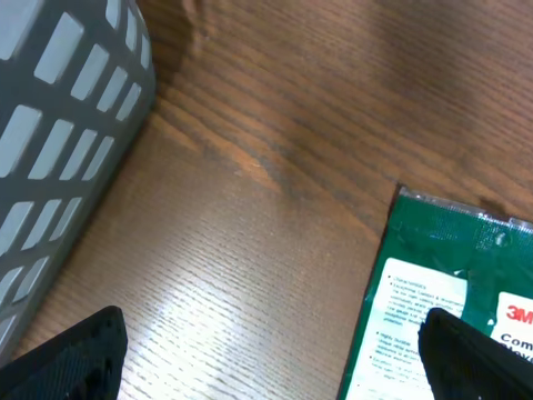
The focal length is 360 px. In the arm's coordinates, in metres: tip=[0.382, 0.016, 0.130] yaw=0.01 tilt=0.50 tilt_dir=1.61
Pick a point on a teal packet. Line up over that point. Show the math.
Teal packet: pixel (523, 278)
Spot straight below the gripper: (271, 262)
Gap right in the picture ≈ 0.152 m
Gap up in the picture ≈ -0.006 m
Picture right, in the arm's axes = (cos(yaw), sin(yaw)) = (cos(0.01), sin(0.01)) = (1.000, 0.010)
Picture up, in the arm's axes = (-sin(yaw), cos(yaw)) = (-0.010, 1.000)
Move = gap right · picture right + gap up · picture up = 0.152 · (1.000, 0.010) + (-0.006) · (-0.010, 1.000) = (0.152, -0.004) m
Goal = tip + move = (0.382, 0.016) + (0.152, -0.004) = (0.534, 0.012) m
Length of the move = √(0.152² + (-0.004)²) = 0.152 m
Already lined up (within 0.02 m)? 0.152 ≥ 0.02, so no
